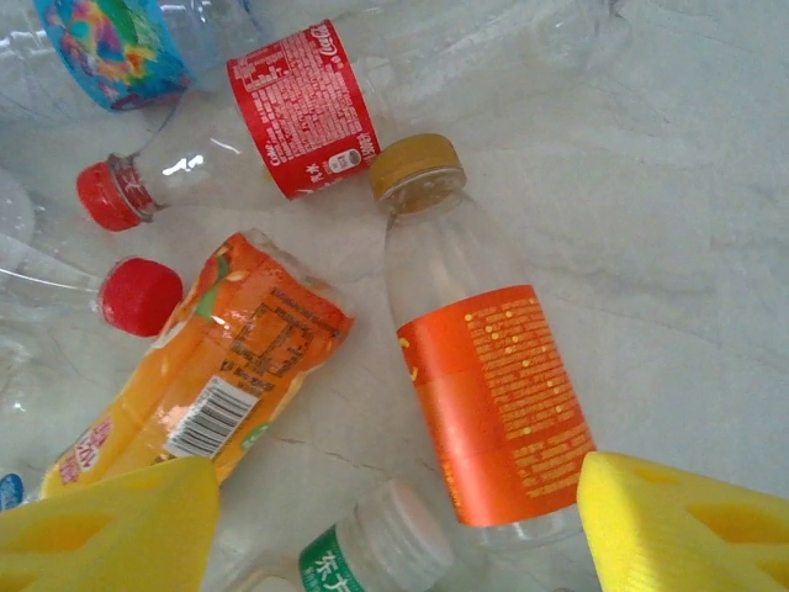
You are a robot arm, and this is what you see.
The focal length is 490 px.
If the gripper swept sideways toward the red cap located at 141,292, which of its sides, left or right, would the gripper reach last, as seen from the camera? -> left
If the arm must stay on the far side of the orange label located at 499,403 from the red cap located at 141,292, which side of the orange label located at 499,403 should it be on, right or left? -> right
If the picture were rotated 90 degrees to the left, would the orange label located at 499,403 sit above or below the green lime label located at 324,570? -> above
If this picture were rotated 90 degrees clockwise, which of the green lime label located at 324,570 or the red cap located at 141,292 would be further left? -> the green lime label
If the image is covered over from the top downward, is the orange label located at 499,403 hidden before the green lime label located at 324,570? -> yes
